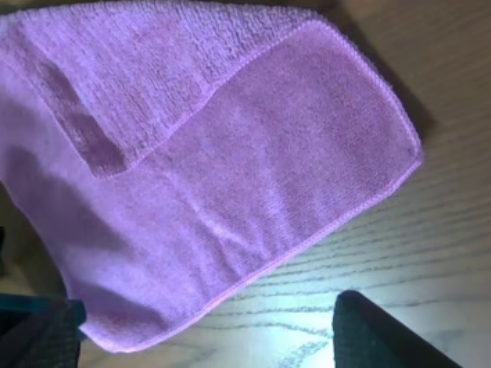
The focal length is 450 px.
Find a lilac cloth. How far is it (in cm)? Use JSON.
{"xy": [192, 131], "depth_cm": 30.3}
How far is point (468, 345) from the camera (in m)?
0.242
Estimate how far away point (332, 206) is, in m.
0.263
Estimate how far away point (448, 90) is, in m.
0.228
